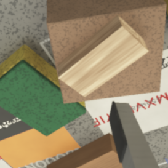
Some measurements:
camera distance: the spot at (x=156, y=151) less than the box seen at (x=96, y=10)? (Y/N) N
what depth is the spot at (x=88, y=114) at approximately 34.3 centimetres
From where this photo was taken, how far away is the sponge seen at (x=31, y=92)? approximately 27.0 centimetres
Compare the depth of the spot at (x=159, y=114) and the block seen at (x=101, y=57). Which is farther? the spot at (x=159, y=114)
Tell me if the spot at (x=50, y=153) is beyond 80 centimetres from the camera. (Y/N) N
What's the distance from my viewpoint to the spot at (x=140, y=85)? approximately 23.5 centimetres
